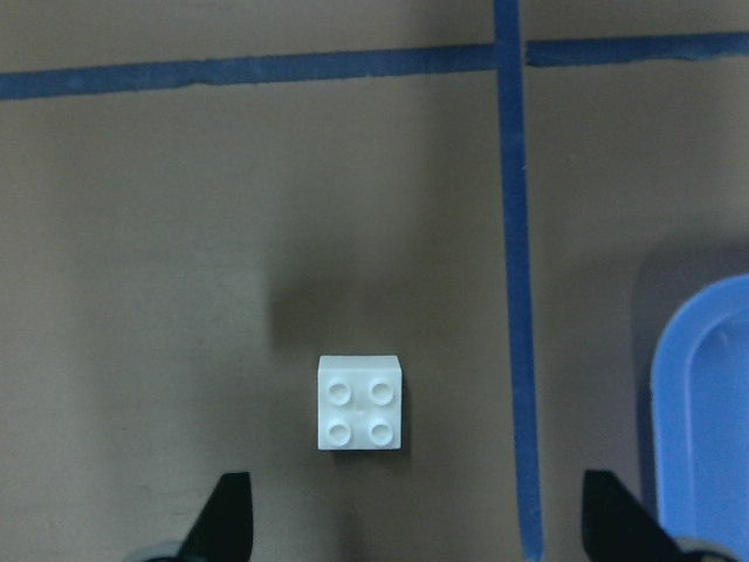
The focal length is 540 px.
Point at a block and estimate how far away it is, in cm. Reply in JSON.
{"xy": [359, 386], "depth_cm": 20.8}
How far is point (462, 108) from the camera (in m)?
0.211
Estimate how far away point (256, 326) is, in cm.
21.9
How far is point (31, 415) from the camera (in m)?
0.218
